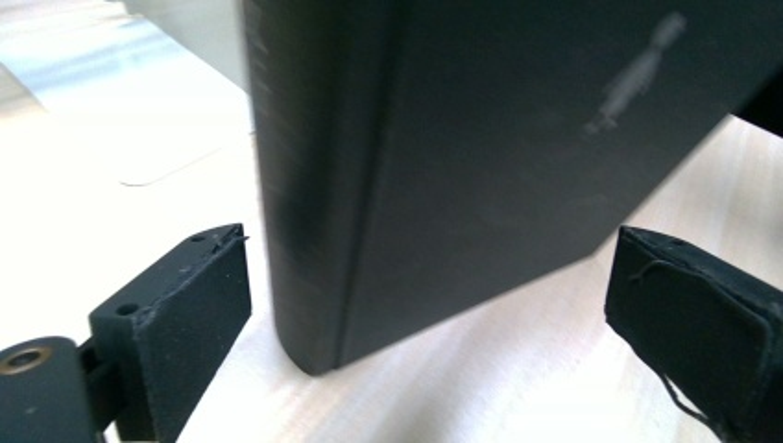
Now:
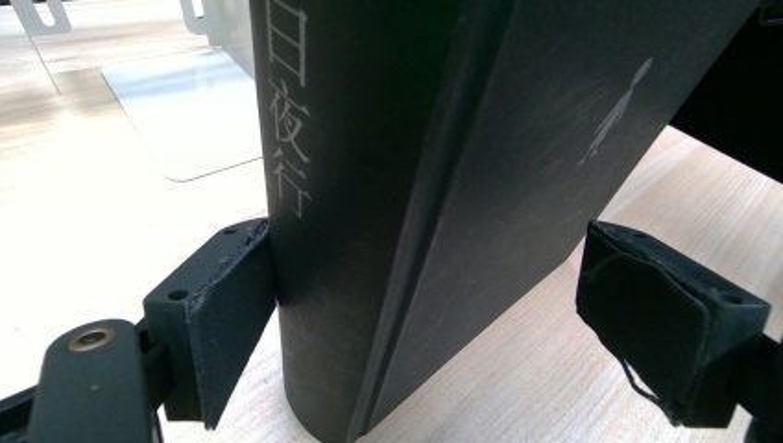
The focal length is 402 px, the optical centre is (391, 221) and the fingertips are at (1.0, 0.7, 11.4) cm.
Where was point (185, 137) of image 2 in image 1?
[130, 132]
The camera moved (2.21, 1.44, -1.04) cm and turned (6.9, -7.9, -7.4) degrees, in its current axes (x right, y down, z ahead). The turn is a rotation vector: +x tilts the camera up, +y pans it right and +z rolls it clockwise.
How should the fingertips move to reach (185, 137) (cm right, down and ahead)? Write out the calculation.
Match in image 1: (130, 132)
Lens distortion: small
Corrected for the turn = (130, 132) rotated by (-6.9, 7.9, 7.4) degrees = (216, 160)
Disparity in x = 216 − 185 = 31 px
Pixels from centre = 216 − 391 = -175 px
Depth = (focal length × move right − pixels from centre × move ahead) / disparity = (402 × 2.21 − (-175) × (-1.04)) / 31 = (888.42 − 182) / 31 = 706.42 / 31 = 22.8 cm
Right of the camera = (x − centre x) × depth / focal length = (185 − 391) × 22.8 / 402 = -11.7 cm
Down from the camera = (y − centre y) × depth / focal length = (137 − 221) × 22.8 / 402 = -4.8 cm
Offset = (right, down, depth) − fingertips = (-11.7, -4.8, 22.8) − (1.0, 0.7, 11.4) = (-12.7, -5.5, 11.4) cm
Between the fingers? no
